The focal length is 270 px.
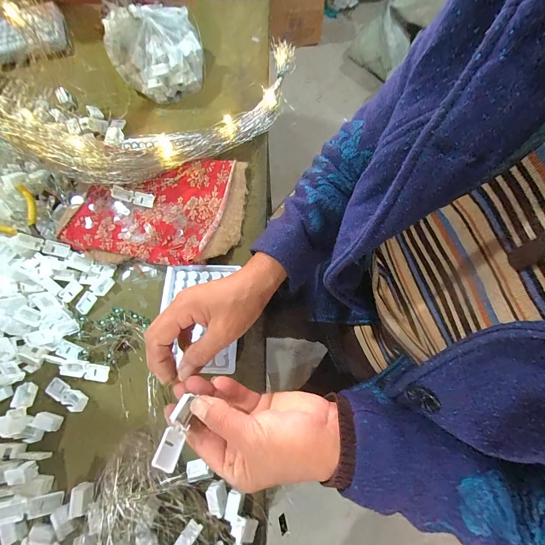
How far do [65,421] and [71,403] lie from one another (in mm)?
28

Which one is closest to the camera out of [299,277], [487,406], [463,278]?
[487,406]

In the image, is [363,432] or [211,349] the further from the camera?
[211,349]

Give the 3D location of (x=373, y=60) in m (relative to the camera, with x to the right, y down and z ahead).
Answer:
(0.531, -1.119, 1.398)

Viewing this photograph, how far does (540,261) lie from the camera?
167 mm

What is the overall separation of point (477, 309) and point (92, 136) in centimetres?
55.5

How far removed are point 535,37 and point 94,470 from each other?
1.584 feet

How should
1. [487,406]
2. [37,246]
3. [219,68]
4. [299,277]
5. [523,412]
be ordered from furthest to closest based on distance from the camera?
[219,68] → [37,246] → [299,277] → [487,406] → [523,412]

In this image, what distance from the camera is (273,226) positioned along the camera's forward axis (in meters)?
0.300

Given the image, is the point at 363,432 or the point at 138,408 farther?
the point at 138,408

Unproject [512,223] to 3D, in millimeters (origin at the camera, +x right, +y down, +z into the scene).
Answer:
(163, -33, 180)

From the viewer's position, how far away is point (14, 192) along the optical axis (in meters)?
0.365

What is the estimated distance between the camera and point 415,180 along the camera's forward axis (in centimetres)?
16.4

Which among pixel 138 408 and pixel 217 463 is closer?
pixel 217 463

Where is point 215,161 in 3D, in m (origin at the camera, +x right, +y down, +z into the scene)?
(-0.082, -0.160, 0.389)

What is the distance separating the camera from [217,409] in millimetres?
220

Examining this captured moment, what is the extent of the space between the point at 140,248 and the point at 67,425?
0.220 metres

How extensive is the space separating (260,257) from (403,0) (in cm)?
154.5

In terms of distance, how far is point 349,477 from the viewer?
0.192 meters

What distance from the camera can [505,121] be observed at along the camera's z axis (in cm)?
13.3

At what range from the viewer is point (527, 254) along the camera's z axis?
17.2 cm

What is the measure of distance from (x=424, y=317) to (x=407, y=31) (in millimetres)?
1527

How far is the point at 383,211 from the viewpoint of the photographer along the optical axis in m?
0.181
